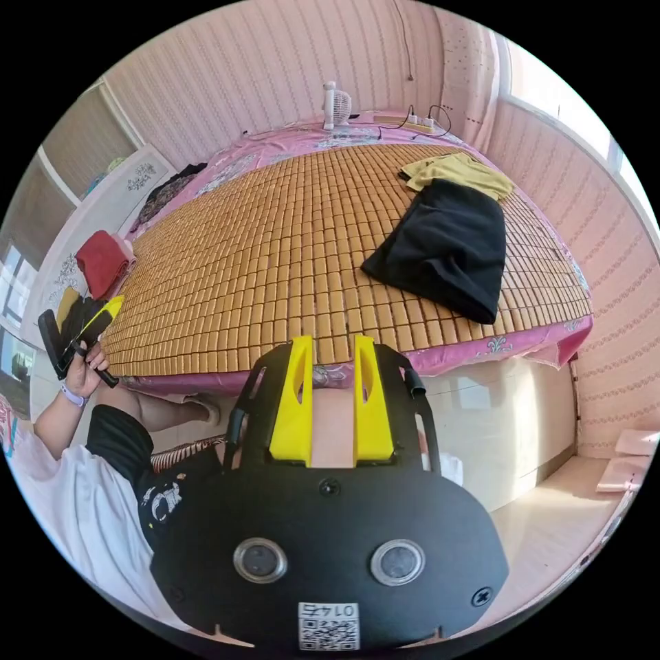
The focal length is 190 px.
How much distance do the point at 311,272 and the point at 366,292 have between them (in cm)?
11.2

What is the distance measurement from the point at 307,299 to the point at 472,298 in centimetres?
26.7

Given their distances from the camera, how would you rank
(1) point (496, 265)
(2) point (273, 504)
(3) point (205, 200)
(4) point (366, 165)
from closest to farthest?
(2) point (273, 504)
(1) point (496, 265)
(4) point (366, 165)
(3) point (205, 200)

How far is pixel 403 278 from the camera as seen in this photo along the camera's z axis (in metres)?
0.293

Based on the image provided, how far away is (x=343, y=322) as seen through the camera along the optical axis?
0.300 metres

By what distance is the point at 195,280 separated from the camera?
1.370 feet

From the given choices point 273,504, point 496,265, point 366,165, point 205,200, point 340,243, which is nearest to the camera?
point 273,504

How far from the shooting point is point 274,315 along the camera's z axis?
0.331 metres

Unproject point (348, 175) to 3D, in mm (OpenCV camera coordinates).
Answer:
(53, -478, 460)

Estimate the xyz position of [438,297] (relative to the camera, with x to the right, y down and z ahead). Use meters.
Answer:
(0.171, -0.060, 0.273)

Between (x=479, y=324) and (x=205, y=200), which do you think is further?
(x=205, y=200)

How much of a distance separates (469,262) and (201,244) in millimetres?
679

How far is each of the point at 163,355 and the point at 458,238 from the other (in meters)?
0.670

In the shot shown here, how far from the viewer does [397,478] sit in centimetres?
4.4

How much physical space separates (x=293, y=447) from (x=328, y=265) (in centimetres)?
33.1

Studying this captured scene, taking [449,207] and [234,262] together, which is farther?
[234,262]

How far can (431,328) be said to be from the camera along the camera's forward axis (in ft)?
0.887

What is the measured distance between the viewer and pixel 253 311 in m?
0.342

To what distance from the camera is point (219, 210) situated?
534 mm

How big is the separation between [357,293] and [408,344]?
0.383ft

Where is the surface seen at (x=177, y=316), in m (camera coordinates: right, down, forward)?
(-0.384, -0.047, 0.390)

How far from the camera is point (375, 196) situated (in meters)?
0.401

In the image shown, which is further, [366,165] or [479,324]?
[366,165]
